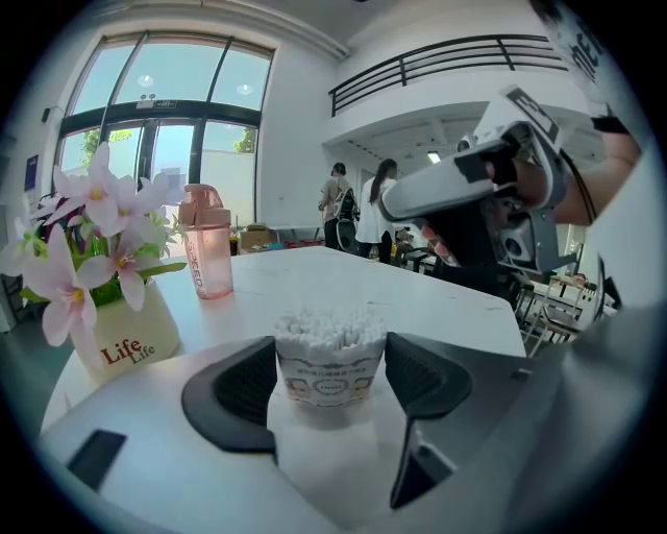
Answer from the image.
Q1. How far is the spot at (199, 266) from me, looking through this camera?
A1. 8.3 in

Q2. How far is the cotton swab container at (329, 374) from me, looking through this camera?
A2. 3.1 in

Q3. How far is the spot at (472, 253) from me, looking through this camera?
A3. 4.4 in

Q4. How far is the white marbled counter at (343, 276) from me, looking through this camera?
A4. 14.8 in

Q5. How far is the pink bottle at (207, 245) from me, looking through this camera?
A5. 8.3 in

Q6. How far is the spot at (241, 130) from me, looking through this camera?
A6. 75.2 in

